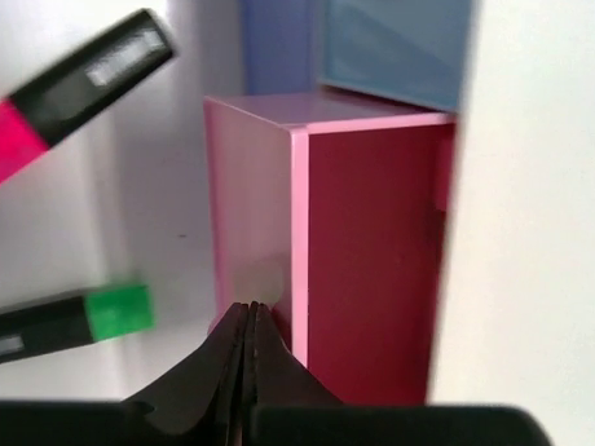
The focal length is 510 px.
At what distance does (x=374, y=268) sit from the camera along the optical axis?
0.604 feet

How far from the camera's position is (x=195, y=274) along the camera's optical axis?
0.925 ft

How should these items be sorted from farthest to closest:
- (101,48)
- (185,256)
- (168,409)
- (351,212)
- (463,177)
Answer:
(185,256) > (101,48) > (351,212) > (463,177) > (168,409)

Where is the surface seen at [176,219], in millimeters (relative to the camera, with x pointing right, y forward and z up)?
(-64, 267, 2)

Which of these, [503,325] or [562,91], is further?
[503,325]

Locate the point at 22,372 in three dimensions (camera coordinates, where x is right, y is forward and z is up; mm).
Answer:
(-147, 258, -80)

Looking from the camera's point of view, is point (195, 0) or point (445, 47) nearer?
point (445, 47)

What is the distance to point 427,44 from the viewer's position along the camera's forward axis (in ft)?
0.441

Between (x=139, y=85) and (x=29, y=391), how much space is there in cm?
17.5

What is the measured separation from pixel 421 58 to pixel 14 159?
0.172 meters

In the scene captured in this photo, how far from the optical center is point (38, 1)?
0.212 metres

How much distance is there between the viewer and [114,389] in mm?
284

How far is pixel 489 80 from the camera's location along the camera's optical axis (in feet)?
0.393

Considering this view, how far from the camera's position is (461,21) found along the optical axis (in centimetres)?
12.1

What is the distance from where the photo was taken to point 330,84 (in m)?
0.184

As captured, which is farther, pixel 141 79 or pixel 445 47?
pixel 141 79

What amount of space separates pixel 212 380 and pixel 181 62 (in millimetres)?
193

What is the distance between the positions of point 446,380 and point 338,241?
0.199ft

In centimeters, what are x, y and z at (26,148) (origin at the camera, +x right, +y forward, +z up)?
(-11.7, 21.3, 3.2)

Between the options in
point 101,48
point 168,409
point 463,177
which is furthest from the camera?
point 101,48

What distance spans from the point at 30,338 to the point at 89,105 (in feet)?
0.386

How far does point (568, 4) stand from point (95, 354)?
261 millimetres

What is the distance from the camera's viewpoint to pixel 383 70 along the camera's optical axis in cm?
15.6
